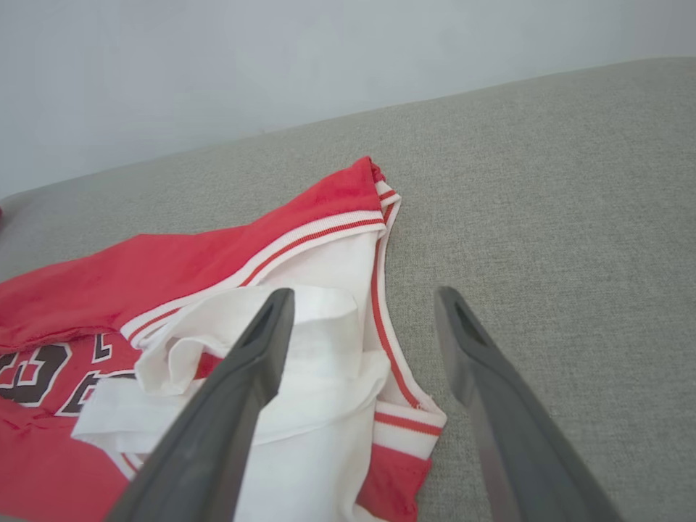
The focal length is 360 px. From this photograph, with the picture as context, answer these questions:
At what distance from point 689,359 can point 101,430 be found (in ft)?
0.78

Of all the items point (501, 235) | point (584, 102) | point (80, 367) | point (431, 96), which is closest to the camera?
point (501, 235)

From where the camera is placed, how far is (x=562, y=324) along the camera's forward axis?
15.3 cm

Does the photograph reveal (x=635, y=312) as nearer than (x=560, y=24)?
Yes

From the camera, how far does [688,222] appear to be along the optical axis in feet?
0.55

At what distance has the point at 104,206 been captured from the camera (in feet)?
1.16

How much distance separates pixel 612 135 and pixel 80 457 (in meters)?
0.35

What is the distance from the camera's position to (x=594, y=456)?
122 millimetres

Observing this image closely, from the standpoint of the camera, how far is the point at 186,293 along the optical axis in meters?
0.21

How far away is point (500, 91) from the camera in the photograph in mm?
312

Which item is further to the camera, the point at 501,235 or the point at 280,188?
the point at 280,188

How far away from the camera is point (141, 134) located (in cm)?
60.5

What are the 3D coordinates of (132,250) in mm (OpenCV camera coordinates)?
(-146, -7, 251)

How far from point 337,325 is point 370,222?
6.4 centimetres

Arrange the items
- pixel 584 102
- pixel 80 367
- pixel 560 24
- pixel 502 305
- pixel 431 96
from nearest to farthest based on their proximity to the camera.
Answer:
1. pixel 502 305
2. pixel 80 367
3. pixel 584 102
4. pixel 560 24
5. pixel 431 96

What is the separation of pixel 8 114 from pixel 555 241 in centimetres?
83.6

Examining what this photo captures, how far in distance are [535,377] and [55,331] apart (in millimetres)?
266

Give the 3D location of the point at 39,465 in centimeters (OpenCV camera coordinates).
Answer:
(-15.2, 10.0, 17.8)

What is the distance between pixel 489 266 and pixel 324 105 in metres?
0.43

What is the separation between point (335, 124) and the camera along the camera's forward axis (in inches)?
13.73

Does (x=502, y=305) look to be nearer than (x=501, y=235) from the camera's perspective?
Yes

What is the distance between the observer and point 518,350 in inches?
5.94

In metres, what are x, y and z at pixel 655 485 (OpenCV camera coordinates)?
(0.107, 0.078, 0.112)
